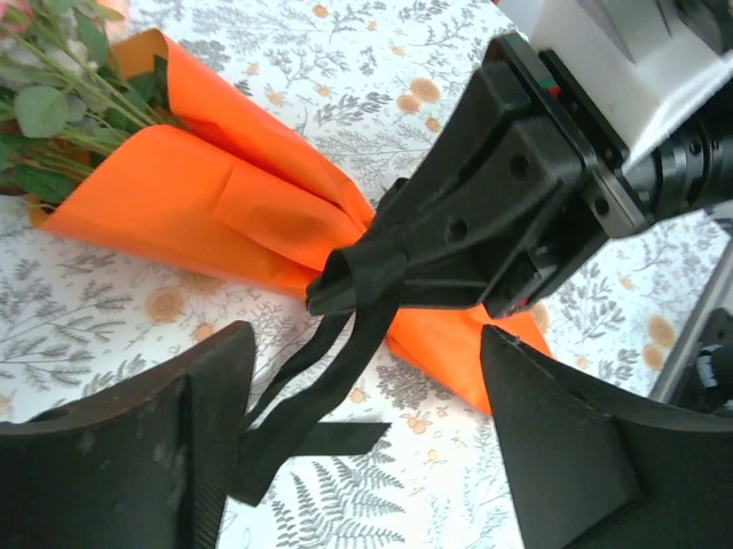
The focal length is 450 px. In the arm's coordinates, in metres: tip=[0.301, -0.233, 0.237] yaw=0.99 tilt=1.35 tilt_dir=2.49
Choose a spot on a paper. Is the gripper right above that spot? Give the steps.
Paper: pixel (229, 193)
Spot straight below the gripper: (330, 368)
Error right in the picture ≈ -0.056 m
Error up in the picture ≈ 0.129 m
Picture right, in the arm's axes = (cos(yaw), sin(yaw)) = (cos(0.99), sin(0.99)) = (0.549, 0.836)
Picture up, in the arm's axes = (-sin(yaw), cos(yaw)) = (-0.836, 0.549)
Move = error right × picture right + error up × picture up = -0.056 × (0.549, 0.836) + 0.129 × (-0.836, 0.549) = (-0.139, 0.024) m
New position = tip + move = (0.301, -0.233) + (-0.139, 0.024) = (0.162, -0.209) m
Distance to move = √((-0.139)² + 0.024²) = 0.141 m
Lined up (within 0.02 m)? 0.141 ≥ 0.02, so no
